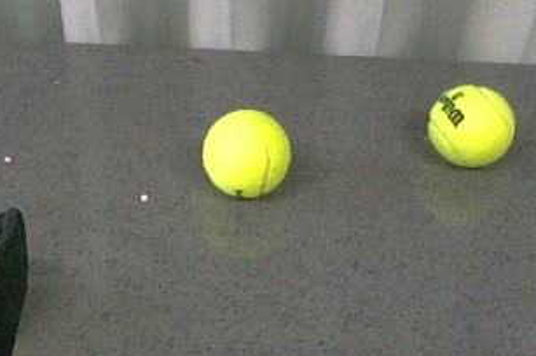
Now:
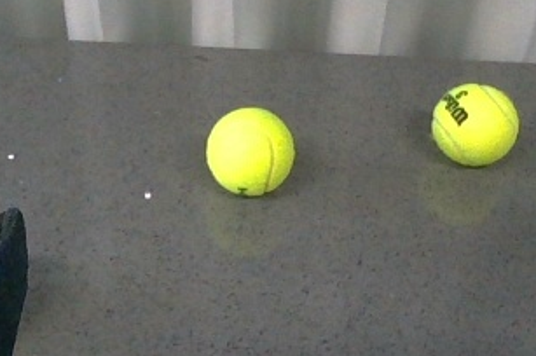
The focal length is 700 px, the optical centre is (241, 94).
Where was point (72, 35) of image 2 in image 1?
[69, 37]
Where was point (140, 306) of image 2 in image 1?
[136, 308]
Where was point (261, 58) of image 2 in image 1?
[257, 60]
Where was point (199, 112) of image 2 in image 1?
[196, 114]
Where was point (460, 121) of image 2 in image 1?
[456, 122]
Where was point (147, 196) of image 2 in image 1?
[144, 198]
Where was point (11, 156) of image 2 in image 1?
[7, 158]
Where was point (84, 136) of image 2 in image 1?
[81, 139]
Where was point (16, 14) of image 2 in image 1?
[13, 17]
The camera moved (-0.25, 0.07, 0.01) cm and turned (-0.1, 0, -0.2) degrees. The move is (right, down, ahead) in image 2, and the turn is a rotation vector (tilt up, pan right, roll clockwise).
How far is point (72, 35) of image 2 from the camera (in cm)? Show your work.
Same point in image 1: (69, 37)
Lens distortion: small
With the camera's turn undone = (69, 37) rotated by (0.1, 0, 0.2) degrees = (69, 35)
Disparity in x = 69 - 72 = -3 px, too small to triangulate
Depth by eye ≈ 75.2 cm
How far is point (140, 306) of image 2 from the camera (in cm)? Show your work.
Same point in image 1: (136, 308)
Lens distortion: small
With the camera's turn undone = (136, 308) rotated by (0.1, 0, 0.2) degrees = (135, 306)
Disparity in x = 135 - 140 = -5 px, too small to triangulate
Depth by eye ≈ 44.3 cm
